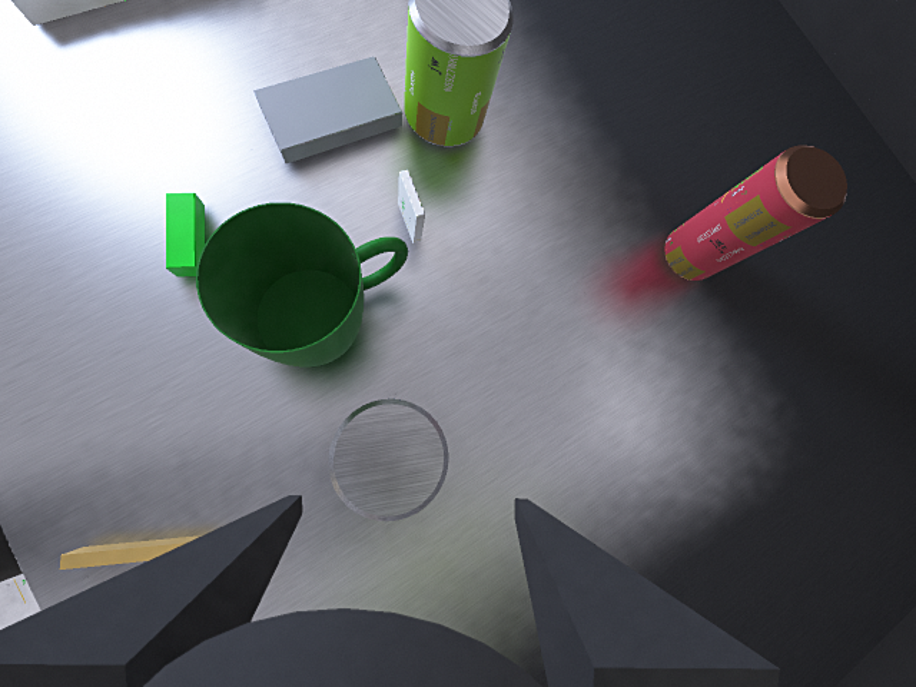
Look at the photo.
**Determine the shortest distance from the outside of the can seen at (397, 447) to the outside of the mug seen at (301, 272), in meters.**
0.041 metres

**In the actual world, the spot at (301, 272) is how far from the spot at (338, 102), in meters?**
0.150 metres

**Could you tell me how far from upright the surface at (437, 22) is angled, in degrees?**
90°

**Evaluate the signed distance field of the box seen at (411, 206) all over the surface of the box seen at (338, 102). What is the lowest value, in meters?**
0.068 metres

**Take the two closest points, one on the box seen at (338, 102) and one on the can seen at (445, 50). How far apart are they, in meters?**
0.006 metres

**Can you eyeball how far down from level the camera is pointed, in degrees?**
76°

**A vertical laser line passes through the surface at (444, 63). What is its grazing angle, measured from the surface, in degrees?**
0°

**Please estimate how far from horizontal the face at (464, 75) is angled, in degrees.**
90°

